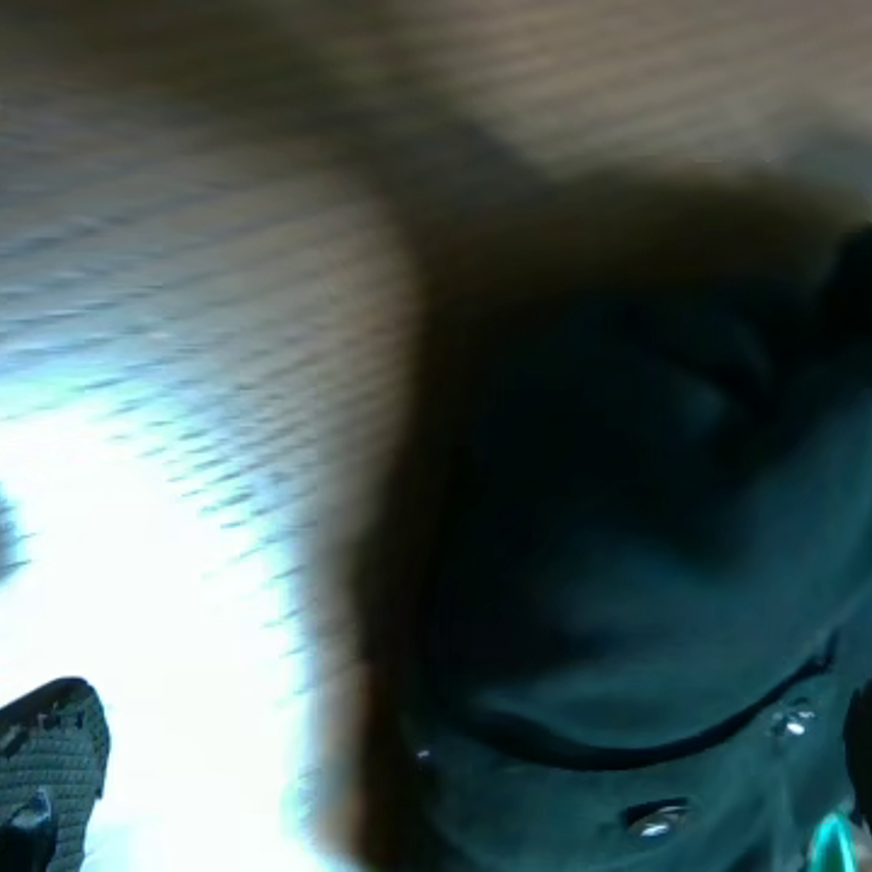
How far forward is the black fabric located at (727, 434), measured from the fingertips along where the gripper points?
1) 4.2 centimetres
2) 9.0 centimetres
1
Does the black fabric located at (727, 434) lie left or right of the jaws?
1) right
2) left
1
